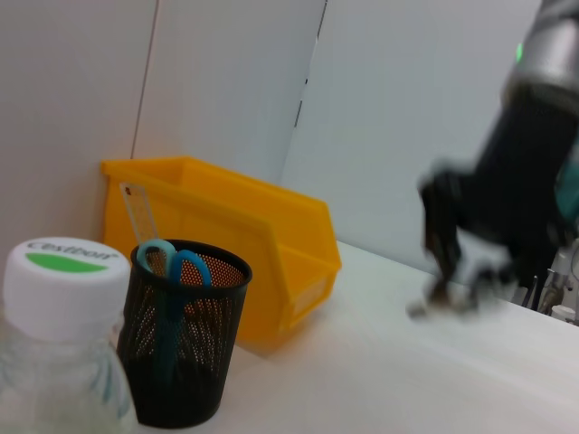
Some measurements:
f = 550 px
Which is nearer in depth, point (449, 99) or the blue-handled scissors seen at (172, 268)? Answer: The blue-handled scissors seen at (172, 268)
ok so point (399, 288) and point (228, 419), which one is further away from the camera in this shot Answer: Point (399, 288)
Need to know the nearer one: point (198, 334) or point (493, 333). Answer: Point (198, 334)
